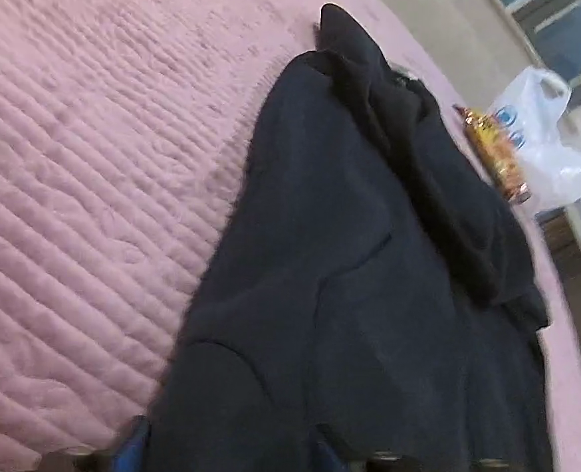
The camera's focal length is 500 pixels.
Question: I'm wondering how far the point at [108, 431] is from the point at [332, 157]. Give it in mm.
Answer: Around 255 mm

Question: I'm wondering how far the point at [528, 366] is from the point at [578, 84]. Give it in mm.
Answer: Around 2280 mm

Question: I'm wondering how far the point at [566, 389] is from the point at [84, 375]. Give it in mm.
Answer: Around 866 mm

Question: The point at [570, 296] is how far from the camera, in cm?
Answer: Around 242.7 cm

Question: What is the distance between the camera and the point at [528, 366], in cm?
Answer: Around 52.1 cm

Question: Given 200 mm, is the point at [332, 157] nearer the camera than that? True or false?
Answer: False

